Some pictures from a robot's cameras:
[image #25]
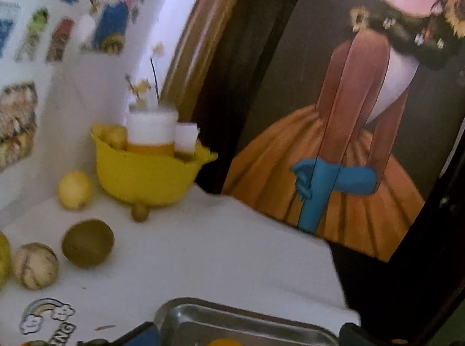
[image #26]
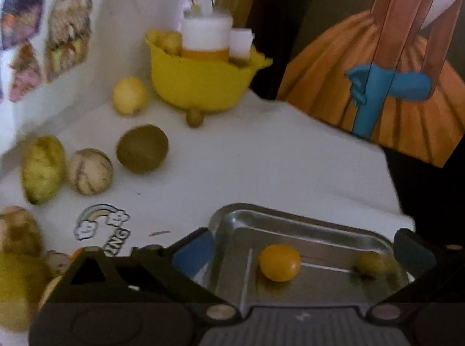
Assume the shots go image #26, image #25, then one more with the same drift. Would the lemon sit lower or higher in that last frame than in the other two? lower
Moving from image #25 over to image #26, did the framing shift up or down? down
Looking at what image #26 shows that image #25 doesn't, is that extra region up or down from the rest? down
